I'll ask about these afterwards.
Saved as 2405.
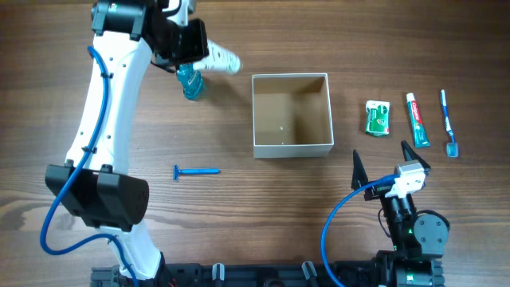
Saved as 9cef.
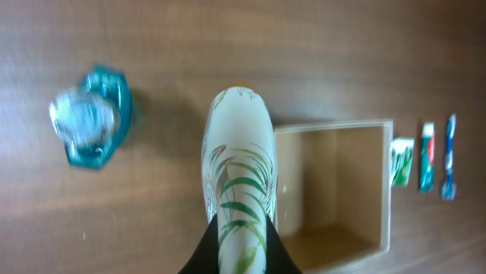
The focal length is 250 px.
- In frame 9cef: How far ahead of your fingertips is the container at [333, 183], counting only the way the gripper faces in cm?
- 28.2 cm.
